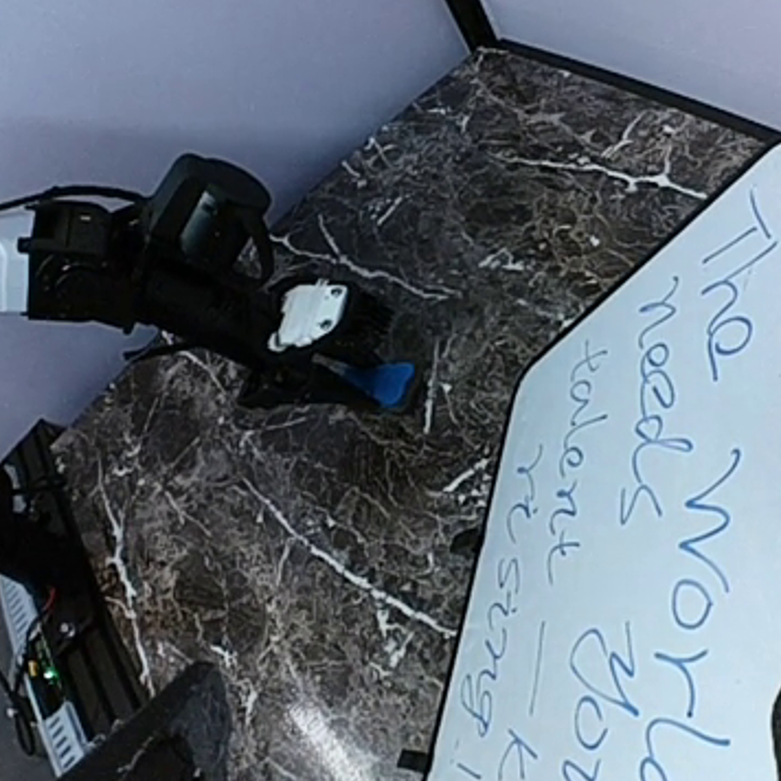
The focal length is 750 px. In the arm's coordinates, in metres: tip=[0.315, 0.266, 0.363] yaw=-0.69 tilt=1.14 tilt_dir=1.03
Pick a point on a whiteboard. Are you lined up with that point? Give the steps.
Whiteboard: pixel (643, 604)
Spot straight below the gripper: (663, 775)
Error right in the image ≈ -0.005 m
Error up in the image ≈ 0.071 m
Image right, in the arm's axes = (cos(yaw), sin(yaw)) = (cos(-0.69), sin(-0.69)) = (0.771, -0.637)
Image up, in the arm's axes = (-sin(yaw), cos(yaw)) = (0.637, 0.771)
Move = error right × image right + error up × image up = -0.005 × (0.771, -0.637) + 0.071 × (0.637, 0.771) = (0.041, 0.058) m
Goal = tip + move = (0.315, 0.266) + (0.041, 0.058) = (0.356, 0.324) m
Distance to move = √(0.041² + 0.058²) = 0.071 m
Lined up (within 0.02 m)? 0.071 ≥ 0.02, so no
